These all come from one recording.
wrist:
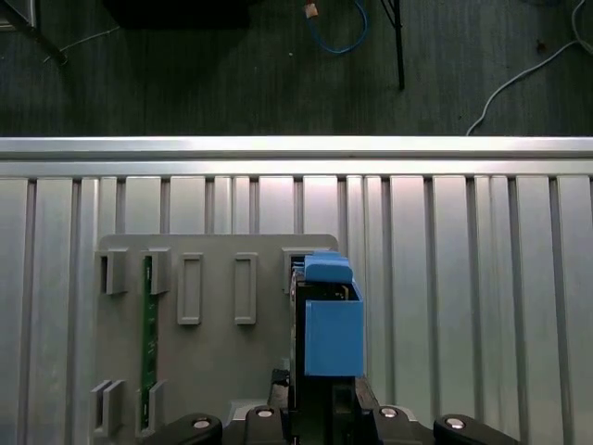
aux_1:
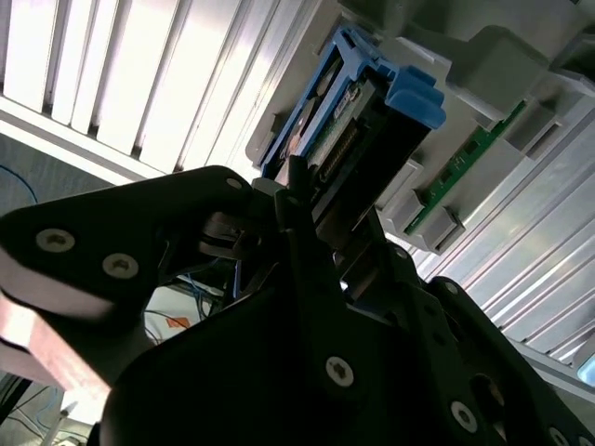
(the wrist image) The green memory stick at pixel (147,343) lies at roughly 11.5 inches from the camera.
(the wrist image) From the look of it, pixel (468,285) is 13.0 inches from the camera.
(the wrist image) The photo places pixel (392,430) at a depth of 3.9 inches.
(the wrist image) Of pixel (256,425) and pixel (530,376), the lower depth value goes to pixel (256,425).
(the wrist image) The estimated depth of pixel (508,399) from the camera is 12.7 inches.
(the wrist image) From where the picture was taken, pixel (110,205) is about 12.7 inches away.
